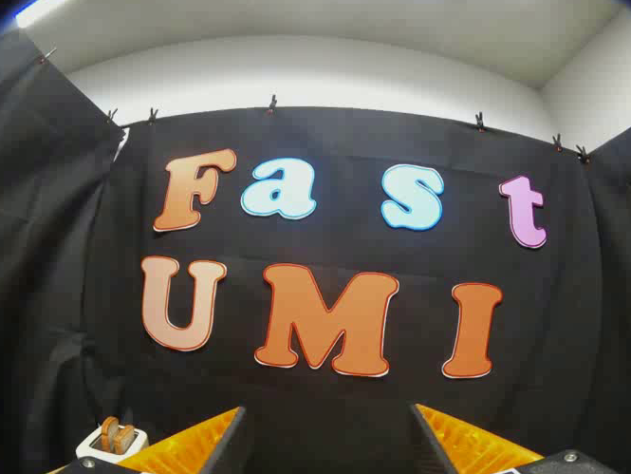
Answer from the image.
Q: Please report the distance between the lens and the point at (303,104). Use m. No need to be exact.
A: Around 1.25 m.
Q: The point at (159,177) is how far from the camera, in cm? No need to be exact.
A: The camera is 101 cm from the point at (159,177).
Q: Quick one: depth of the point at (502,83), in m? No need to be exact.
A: Roughly 1.39 m.
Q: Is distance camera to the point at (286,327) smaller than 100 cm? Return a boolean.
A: true
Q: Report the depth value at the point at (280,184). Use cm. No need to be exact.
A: Looks like 93 cm.
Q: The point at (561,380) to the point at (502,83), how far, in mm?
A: Approximately 1787 mm.
